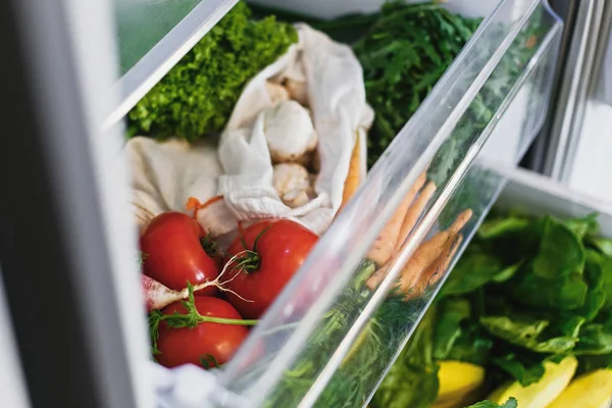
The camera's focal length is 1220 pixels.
[request] Does the gap between the lens and the white mushroom at pixel (289, 133) exceed 200 centimetres? Return a boolean.
[reply] False
[request] Let me check the distance from the white mushroom at pixel (289, 133) to the cream-colored cloth bag at pixel (251, 147). Round it. Don't use digits.
[reply] Four centimetres
[request] From where the camera stands, is the orange carrot at pixel (393, 227) or the cream-colored cloth bag at pixel (251, 147) closer?
[reply] The orange carrot
[request] Need depth of the red tomato at pixel (265, 263) from the camera. Round it. Don't use digits.
[reply] Ninety-six centimetres
[request] What's the range from the camera to the surface at (212, 311)? Round it. Don't use digits.
[reply] Ninety-three centimetres
